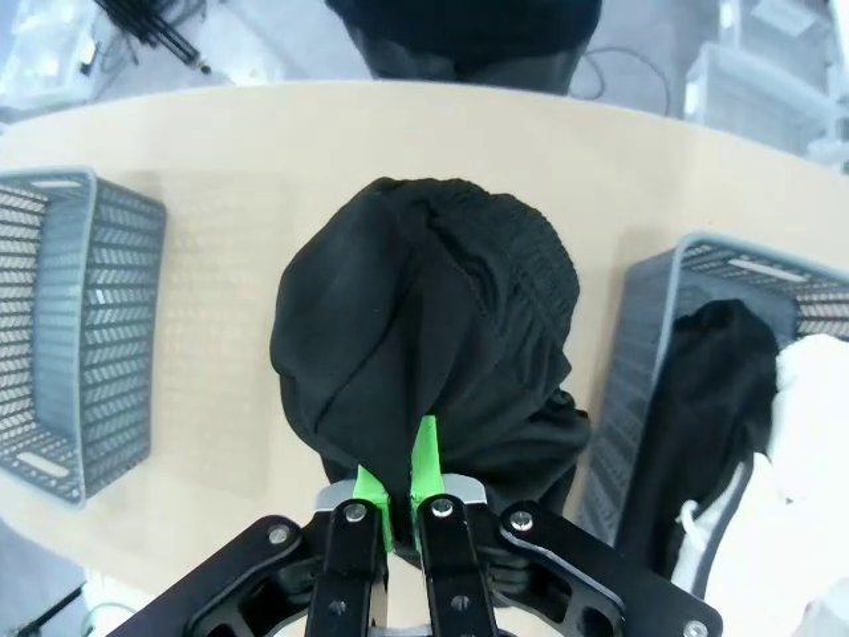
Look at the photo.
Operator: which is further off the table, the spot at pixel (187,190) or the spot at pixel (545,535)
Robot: the spot at pixel (545,535)
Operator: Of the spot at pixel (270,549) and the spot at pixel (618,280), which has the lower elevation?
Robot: the spot at pixel (618,280)
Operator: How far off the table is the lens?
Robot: 16.6 in
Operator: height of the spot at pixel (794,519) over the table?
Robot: 7.8 in
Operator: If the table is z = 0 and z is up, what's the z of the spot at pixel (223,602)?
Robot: 13.7 in
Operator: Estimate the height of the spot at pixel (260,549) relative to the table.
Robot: 13.2 in
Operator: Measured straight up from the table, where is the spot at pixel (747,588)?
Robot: 8.2 in
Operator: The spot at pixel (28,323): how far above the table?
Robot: 0.6 in
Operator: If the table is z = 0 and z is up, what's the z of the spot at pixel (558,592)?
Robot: 13.0 in
